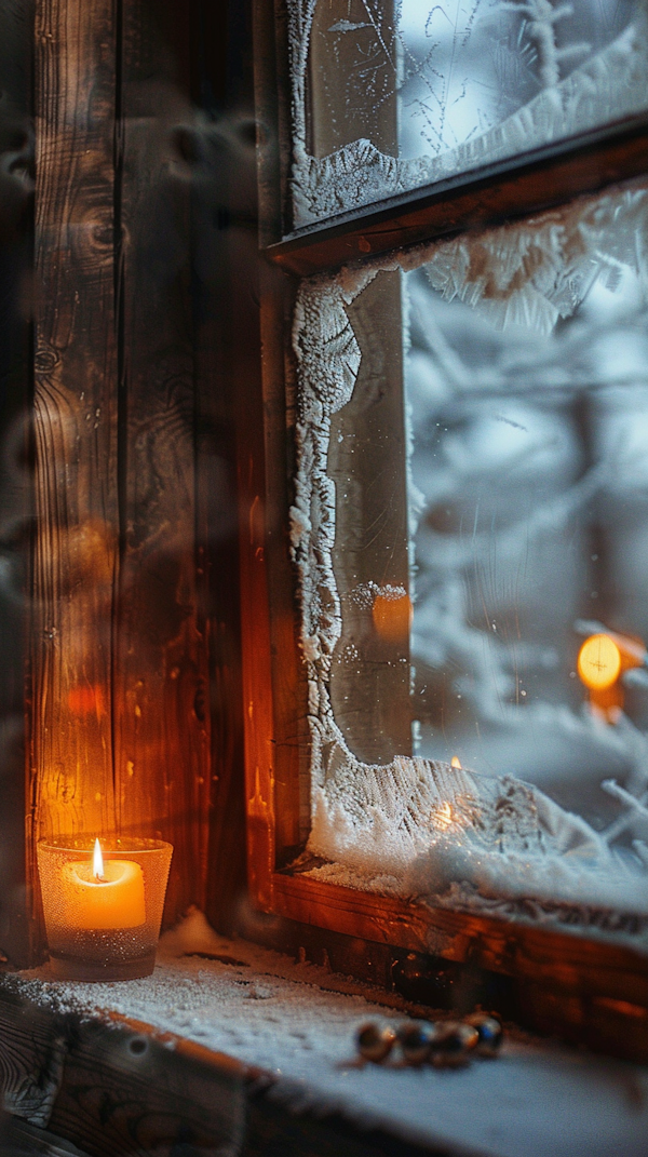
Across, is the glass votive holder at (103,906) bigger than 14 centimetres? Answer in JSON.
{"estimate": false}
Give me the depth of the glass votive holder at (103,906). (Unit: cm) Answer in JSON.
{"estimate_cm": 64.4}
